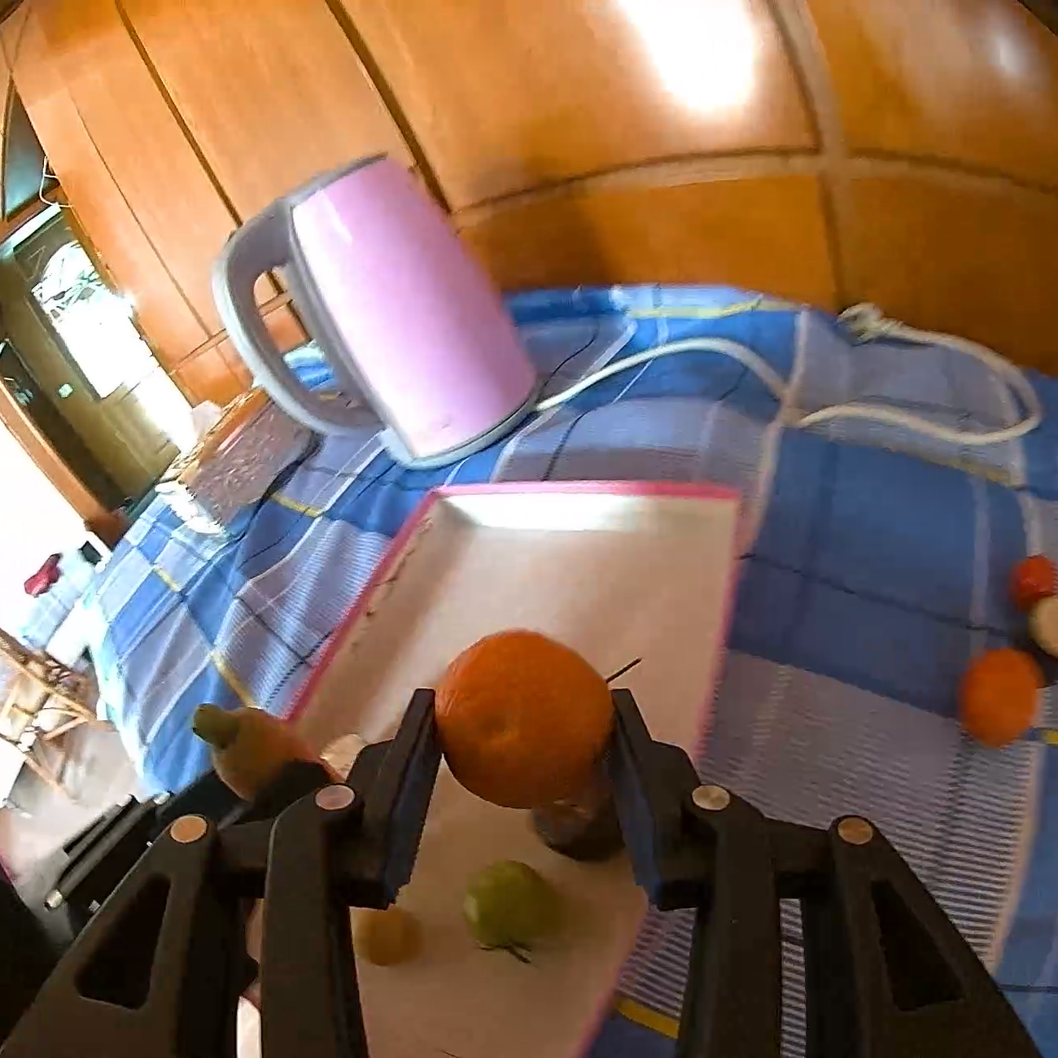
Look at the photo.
(1) Planning a pinch grasp on the orange: how wide is it in mm? A rough figure will do.
Solution: Around 39 millimeters across.
(2) The green fruit is how far from the camera in mm? A rough figure will do.
Solution: Depth: 136 millimeters.
(3) What's the straight distance from the carrot near column 246, row 740 over to the orange near column 528, row 717 in mm? A rough figure will do.
Solution: ~90 millimeters
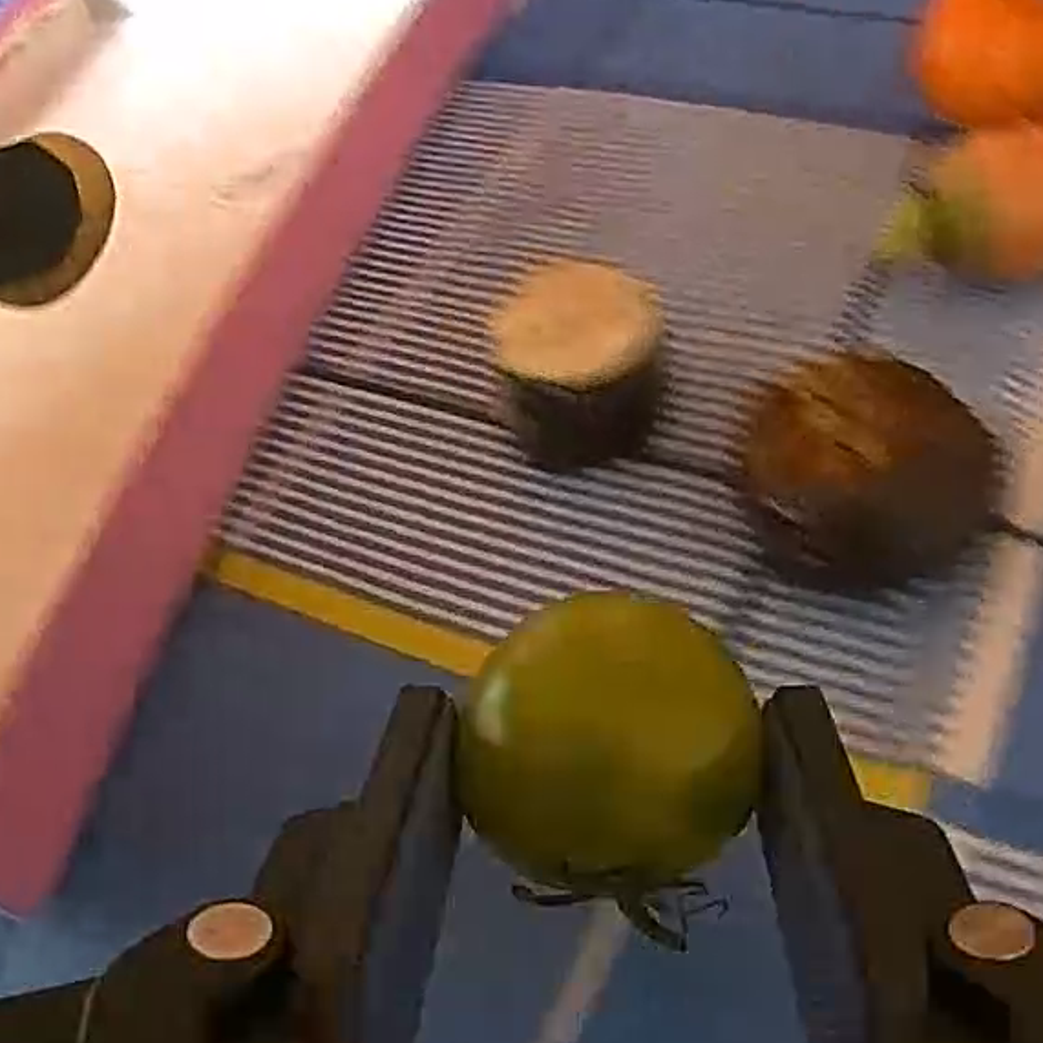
(4) Planning a pinch grasp on the dark brown round fruit: how wide is it in mm? A rough figure will do.
Solution: Around 41 millimeters across.
(5) The dark brown round fruit is how far from the camera in mm? A rough figure will do.
Solution: Depth: 161 millimeters.
(6) What's the straight distance from the green tomato near column 609, row 742 over to the dark brown round fruit near column 870, row 468 in mm? A rough figure will do.
Solution: ~73 millimeters
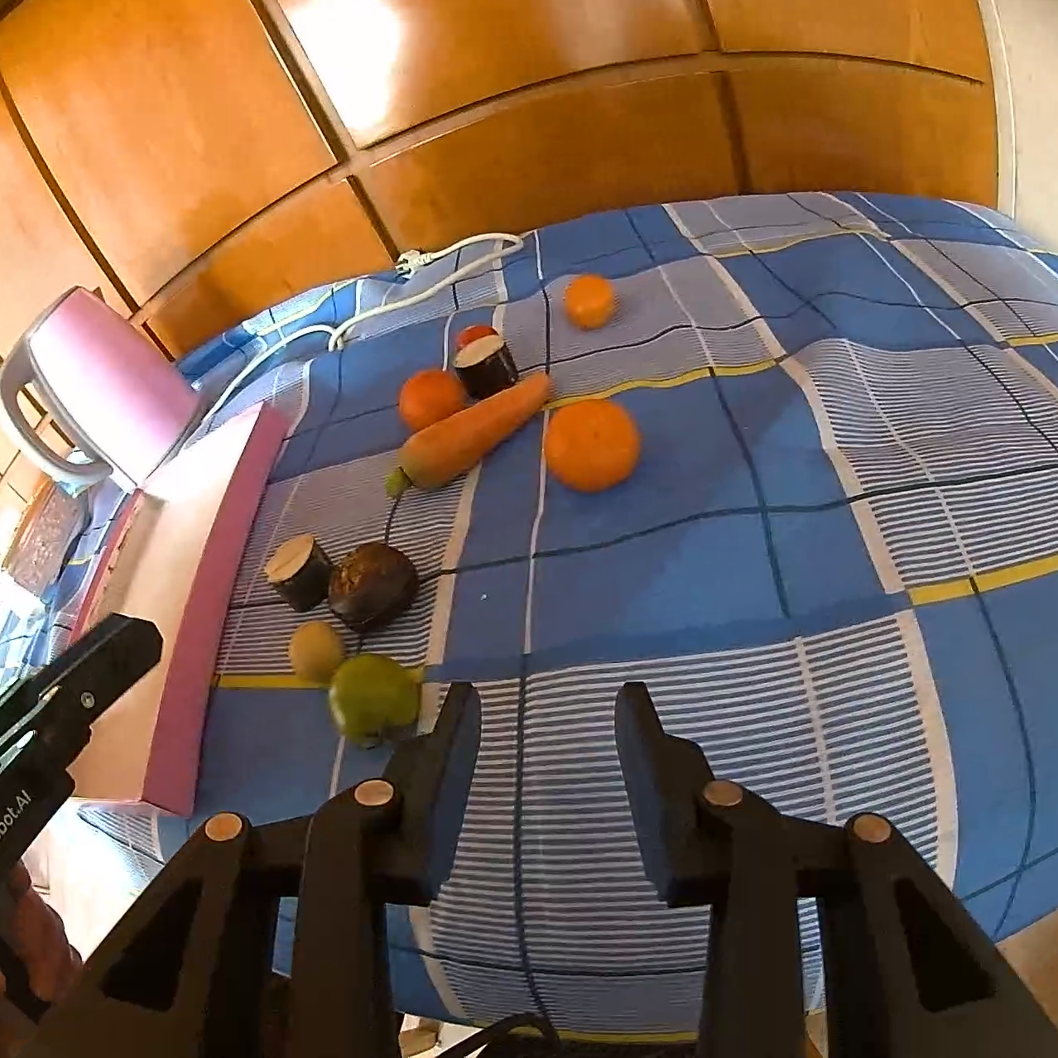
(7) Planning a pinch grasp on the largest: how wide is it in mm? A rough figure will do.
Solution: Around 41 millimeters across.
(8) The carrot is how far from the camera in mm? A rough figure will do.
Solution: Depth: 244 millimeters.
(9) What's the straight distance from the green apple near column 373, row 695 over to the small yellow fruit near column 314, row 648 in mm? A rough figure will do.
Solution: ~47 millimeters
